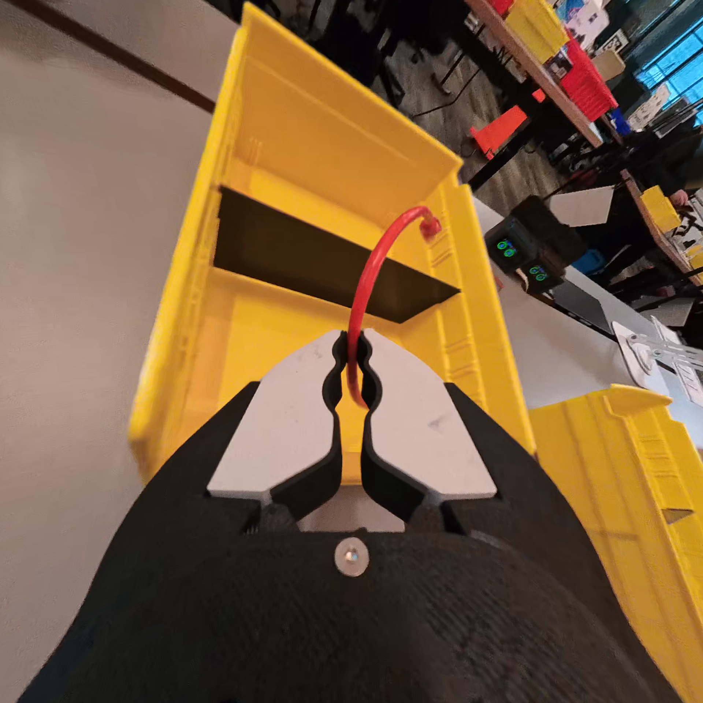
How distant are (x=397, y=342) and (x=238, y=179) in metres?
0.211

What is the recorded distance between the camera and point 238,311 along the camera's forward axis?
221mm

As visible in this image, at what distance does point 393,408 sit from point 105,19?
416 mm

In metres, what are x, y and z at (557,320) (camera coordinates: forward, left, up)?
(0.556, -0.388, 0.058)

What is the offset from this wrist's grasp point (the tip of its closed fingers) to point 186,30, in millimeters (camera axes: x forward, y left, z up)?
(158, 169, 321)

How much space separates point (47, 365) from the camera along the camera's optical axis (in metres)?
0.160

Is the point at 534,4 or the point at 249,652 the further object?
the point at 534,4

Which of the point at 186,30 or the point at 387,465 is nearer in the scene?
the point at 387,465

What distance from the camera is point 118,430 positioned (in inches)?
6.52

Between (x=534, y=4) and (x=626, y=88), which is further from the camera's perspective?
(x=626, y=88)

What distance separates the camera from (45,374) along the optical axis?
0.158m

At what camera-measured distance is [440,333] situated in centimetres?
26.2

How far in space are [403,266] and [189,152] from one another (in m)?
0.210

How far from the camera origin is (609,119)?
346.1cm

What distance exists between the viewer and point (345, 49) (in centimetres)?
144.6

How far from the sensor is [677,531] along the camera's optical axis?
381mm

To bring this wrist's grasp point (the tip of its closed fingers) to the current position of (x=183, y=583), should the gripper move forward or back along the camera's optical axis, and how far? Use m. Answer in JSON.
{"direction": "back", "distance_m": 0.098}

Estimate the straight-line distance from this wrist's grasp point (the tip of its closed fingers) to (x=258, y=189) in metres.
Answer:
0.211

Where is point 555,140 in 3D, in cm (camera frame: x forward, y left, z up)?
(152.4, -105.5, 108.9)

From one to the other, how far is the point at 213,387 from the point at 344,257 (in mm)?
128

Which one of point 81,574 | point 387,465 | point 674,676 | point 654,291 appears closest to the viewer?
point 387,465

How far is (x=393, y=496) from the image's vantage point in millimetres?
71

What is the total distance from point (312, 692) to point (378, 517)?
0.212m

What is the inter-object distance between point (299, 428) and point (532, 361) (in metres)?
0.471

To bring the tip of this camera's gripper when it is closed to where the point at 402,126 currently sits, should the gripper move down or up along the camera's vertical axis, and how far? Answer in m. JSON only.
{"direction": "up", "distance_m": 0.190}

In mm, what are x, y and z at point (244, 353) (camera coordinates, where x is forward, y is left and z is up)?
(213, 77, -2)

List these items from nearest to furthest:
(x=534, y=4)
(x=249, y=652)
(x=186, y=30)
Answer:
(x=249, y=652), (x=186, y=30), (x=534, y=4)
